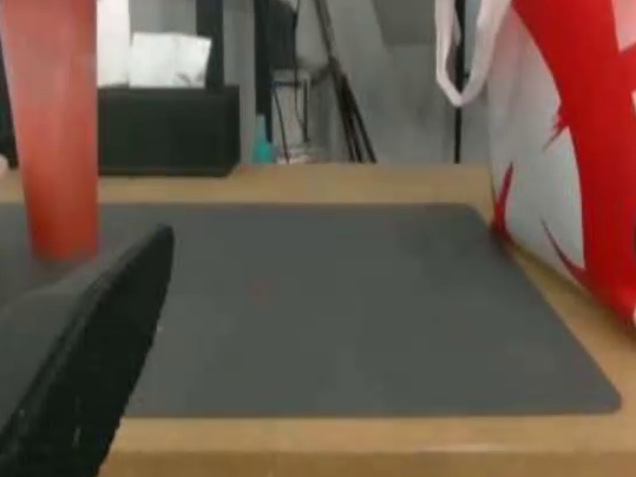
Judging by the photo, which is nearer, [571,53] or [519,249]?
[571,53]

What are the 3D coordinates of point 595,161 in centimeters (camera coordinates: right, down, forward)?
(18.2, -3.8, 36.1)

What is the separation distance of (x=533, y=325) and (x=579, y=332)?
0.03 meters

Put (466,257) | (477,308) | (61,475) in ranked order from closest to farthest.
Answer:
(61,475)
(477,308)
(466,257)

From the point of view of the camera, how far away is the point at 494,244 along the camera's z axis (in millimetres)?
558

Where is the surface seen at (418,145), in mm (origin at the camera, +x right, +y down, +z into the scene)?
(624, -428, 3484)

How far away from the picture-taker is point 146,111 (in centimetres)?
82.5

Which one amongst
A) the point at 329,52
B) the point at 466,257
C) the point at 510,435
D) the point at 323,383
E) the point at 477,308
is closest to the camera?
the point at 510,435

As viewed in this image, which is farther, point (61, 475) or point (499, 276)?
point (499, 276)

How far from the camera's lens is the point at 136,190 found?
770 mm

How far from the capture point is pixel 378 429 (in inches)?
11.84

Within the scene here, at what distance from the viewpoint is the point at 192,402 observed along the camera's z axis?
1.063ft

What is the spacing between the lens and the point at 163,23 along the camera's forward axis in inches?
40.44

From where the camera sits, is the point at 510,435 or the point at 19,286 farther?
the point at 19,286

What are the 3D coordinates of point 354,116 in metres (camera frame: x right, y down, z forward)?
(0.206, -0.502, 3.114)

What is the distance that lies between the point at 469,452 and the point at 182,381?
164 millimetres

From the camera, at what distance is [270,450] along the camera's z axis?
291 mm

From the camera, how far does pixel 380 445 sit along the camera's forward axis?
0.951 feet

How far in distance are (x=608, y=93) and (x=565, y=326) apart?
0.417ft

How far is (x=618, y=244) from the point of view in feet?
1.18

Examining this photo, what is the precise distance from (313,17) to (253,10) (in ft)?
5.35

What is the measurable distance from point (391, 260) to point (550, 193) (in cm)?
15.6

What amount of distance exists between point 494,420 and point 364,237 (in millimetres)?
294
